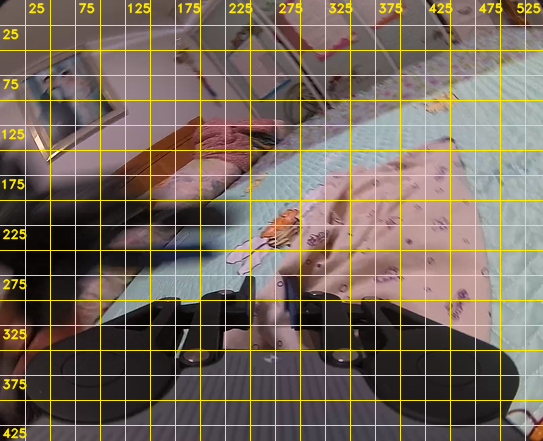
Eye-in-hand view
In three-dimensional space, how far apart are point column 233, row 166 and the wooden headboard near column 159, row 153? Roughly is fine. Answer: ~2 feet.
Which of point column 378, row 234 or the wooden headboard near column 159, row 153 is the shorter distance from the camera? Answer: Point column 378, row 234.
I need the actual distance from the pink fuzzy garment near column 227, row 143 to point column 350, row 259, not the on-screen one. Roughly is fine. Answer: ~4 feet.
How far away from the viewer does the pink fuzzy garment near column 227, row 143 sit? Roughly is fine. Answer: ~4 feet.
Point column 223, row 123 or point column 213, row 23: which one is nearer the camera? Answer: Point column 223, row 123.
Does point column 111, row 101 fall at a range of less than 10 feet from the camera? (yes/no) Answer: Yes.
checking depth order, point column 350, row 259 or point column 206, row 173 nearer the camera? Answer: Point column 350, row 259.
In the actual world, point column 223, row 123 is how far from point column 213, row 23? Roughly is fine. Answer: ~5 feet.
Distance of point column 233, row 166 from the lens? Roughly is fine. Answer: ~4 feet.
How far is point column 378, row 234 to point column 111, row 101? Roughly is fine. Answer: ~7 feet.
